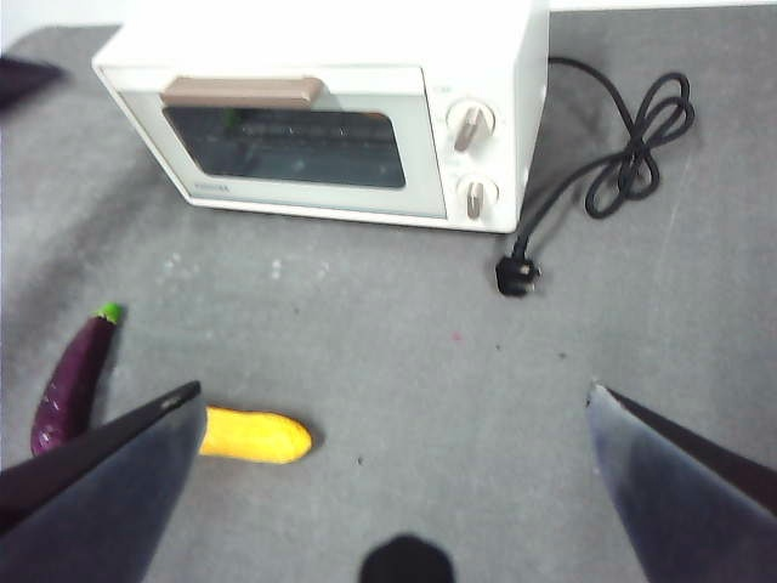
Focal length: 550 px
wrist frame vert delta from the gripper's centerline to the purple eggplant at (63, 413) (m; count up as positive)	-0.193
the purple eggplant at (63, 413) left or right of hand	left
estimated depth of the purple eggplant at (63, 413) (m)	0.464
